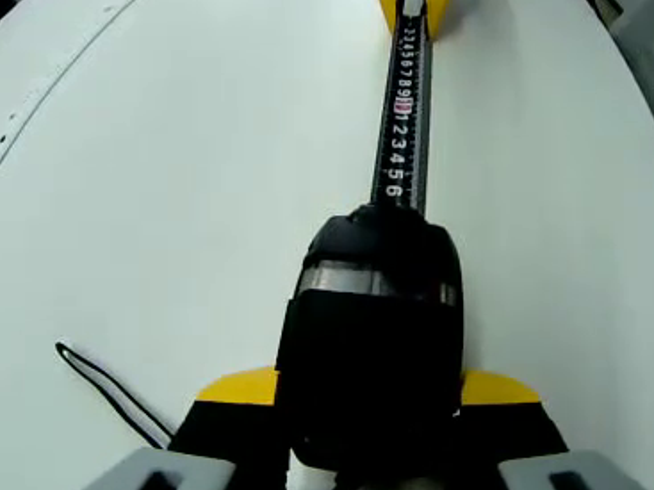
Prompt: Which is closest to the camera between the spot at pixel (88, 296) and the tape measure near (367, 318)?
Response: the tape measure near (367, 318)

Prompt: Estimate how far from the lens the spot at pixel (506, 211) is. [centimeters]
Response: 18.5 centimeters

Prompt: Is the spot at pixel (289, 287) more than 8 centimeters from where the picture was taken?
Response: yes

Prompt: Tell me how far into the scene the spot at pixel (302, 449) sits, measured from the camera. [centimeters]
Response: 8.6 centimeters

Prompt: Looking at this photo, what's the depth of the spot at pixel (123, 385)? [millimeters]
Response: 163 millimeters

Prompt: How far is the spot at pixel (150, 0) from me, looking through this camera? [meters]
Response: 0.364 meters

